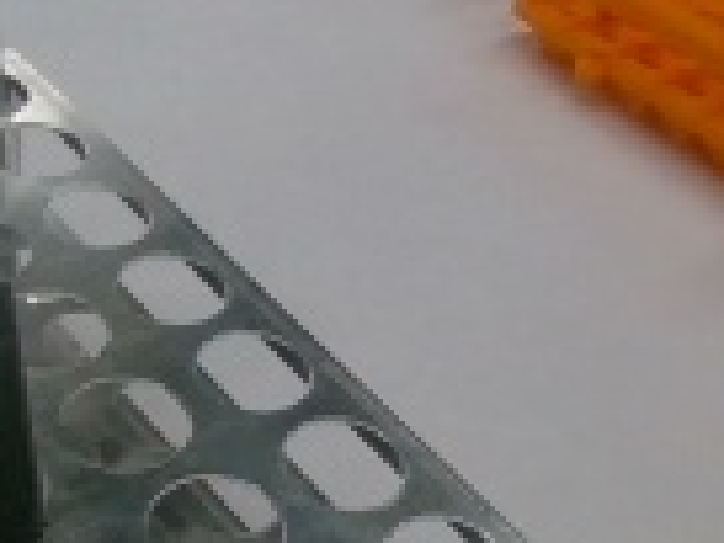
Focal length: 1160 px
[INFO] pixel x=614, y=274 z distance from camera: 36 cm
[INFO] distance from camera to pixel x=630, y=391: 32 cm
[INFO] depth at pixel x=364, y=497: 18 cm
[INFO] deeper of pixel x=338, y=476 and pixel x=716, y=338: pixel x=716, y=338
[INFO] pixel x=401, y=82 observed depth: 43 cm
